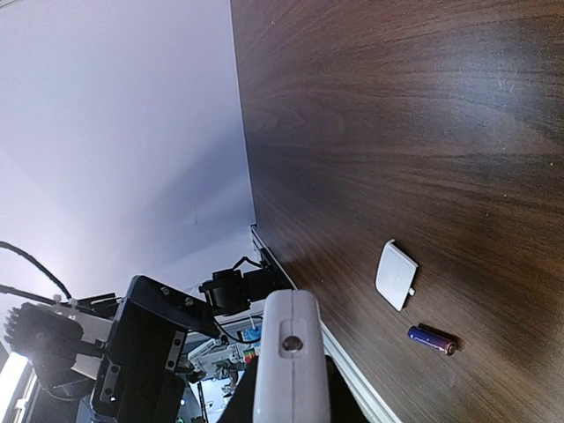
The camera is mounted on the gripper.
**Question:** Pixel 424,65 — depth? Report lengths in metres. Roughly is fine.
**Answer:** It's 0.15 metres away.

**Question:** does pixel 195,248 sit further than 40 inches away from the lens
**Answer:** Nope.

